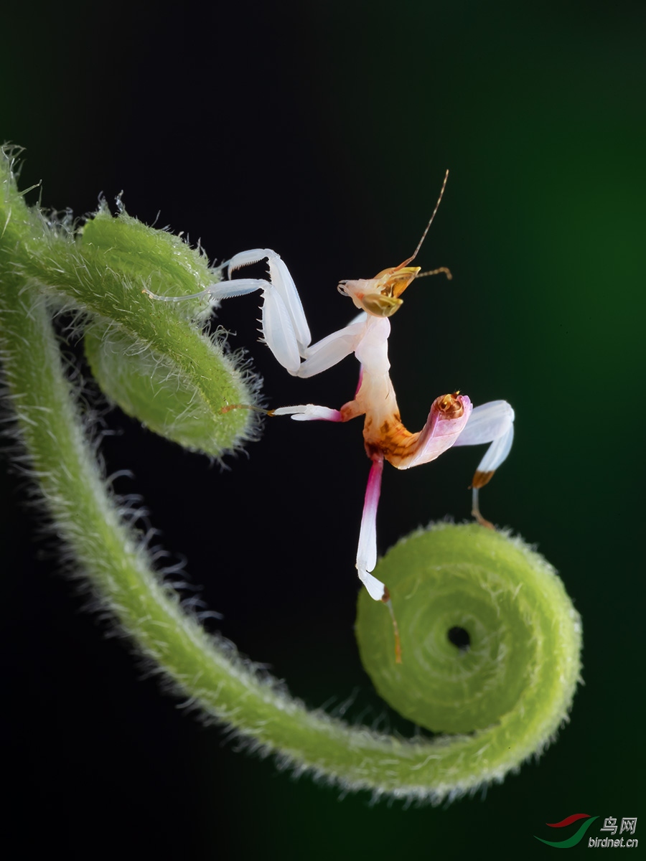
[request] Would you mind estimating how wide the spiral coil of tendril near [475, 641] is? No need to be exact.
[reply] 10mm
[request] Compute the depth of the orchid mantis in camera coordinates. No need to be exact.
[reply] 62mm
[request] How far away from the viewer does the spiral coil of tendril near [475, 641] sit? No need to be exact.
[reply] 66mm
